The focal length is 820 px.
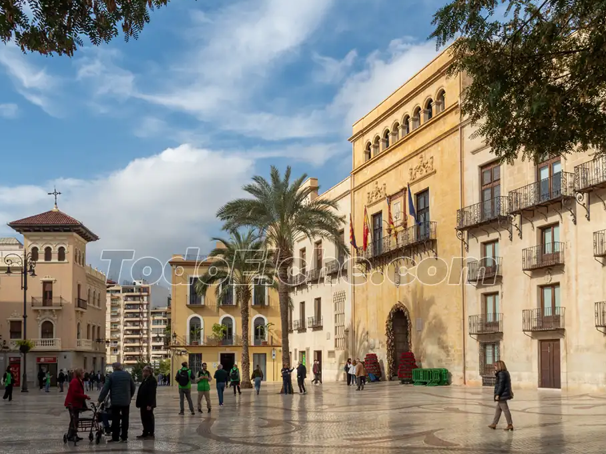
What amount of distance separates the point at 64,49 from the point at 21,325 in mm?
63324

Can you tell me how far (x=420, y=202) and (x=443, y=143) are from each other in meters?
3.75

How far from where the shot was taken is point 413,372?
3888 cm

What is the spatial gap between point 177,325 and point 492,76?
5626 centimetres

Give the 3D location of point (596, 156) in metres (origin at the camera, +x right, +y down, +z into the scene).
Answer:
(4.83, -1.16, 13.55)

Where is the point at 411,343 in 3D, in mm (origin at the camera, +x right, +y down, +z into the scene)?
(5380, 5793, 40962)

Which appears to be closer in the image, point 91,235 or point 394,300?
point 394,300

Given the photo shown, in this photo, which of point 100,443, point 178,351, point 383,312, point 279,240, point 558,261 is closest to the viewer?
point 100,443

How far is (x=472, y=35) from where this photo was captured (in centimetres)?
1158

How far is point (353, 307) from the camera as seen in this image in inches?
1928

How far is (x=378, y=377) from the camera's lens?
142ft

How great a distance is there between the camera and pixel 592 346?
28.8m

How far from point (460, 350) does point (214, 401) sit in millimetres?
12510

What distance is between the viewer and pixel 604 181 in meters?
27.8

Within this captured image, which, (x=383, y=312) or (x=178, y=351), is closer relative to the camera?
(x=383, y=312)

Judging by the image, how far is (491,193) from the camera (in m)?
35.3

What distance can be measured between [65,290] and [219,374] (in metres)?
47.4

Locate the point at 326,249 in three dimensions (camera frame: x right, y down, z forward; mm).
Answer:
(1571, 1460, 54682)

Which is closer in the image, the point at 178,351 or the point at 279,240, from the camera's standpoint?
the point at 279,240

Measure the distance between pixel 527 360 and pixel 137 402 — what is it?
67.3 ft

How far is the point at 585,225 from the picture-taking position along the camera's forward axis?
2930 centimetres

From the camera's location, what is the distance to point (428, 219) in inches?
1576

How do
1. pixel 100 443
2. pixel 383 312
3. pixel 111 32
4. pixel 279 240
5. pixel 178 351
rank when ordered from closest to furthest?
pixel 111 32
pixel 100 443
pixel 279 240
pixel 383 312
pixel 178 351
